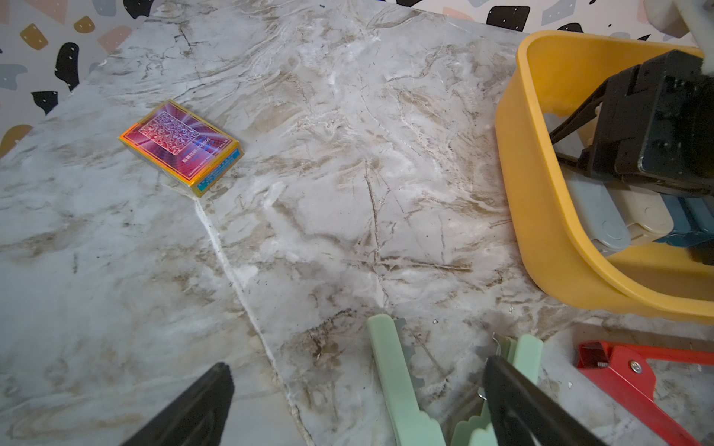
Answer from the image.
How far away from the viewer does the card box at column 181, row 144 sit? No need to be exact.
23 centimetres
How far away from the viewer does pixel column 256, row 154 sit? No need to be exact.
25 centimetres
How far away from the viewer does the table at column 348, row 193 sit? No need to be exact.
24 centimetres
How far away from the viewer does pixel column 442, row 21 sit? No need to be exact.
36 centimetres
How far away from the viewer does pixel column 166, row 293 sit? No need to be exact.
19 centimetres
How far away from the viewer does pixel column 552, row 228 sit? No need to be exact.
16 centimetres
